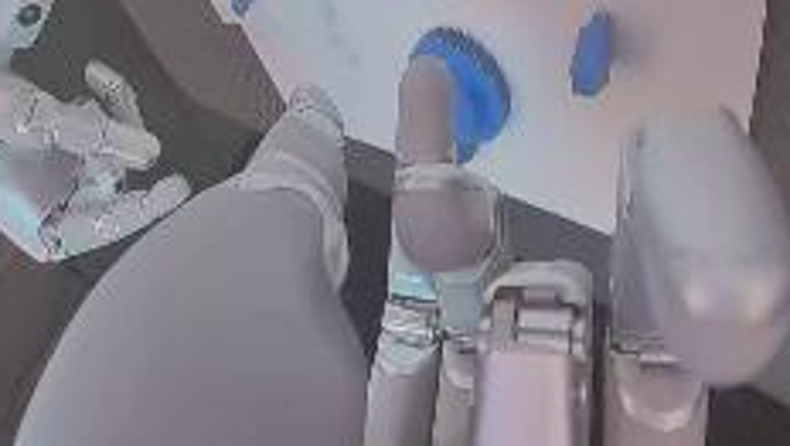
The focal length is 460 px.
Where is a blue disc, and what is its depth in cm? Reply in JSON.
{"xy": [481, 90], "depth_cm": 22.1}
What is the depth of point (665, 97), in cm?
16.0
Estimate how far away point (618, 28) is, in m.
0.157
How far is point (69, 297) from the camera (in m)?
1.069
